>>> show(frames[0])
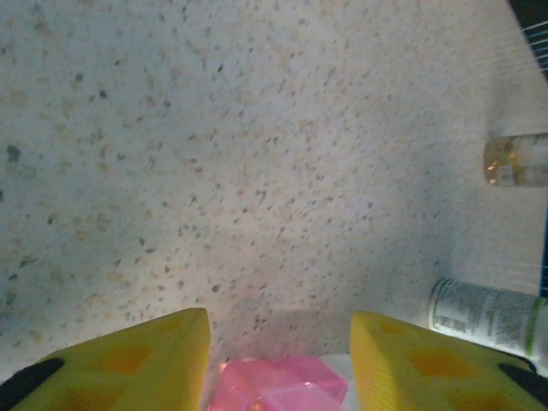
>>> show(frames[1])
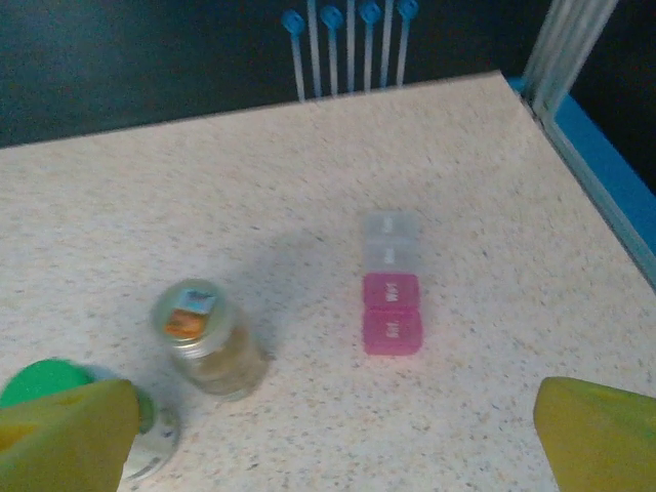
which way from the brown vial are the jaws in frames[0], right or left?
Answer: left
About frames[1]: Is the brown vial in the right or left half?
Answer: left
